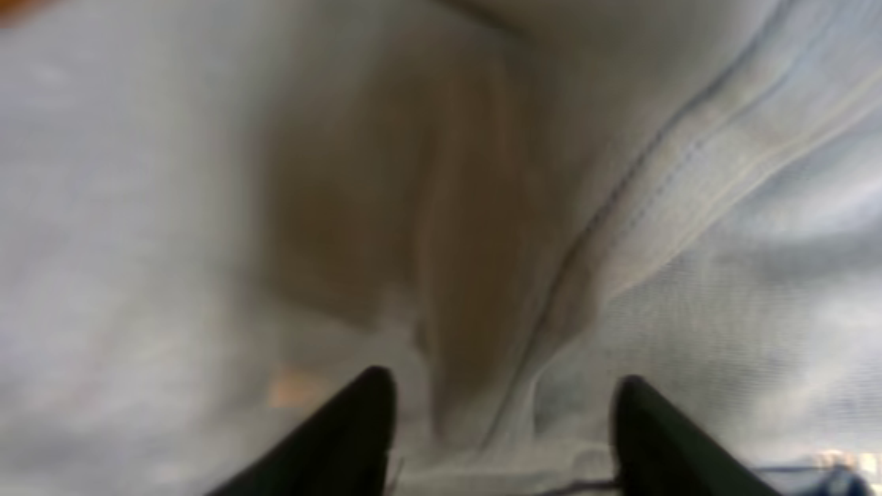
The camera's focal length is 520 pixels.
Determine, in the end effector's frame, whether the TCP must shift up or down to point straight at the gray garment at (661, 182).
up
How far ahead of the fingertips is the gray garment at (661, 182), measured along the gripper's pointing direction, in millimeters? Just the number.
21
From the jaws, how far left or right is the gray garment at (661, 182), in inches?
right: 1.2
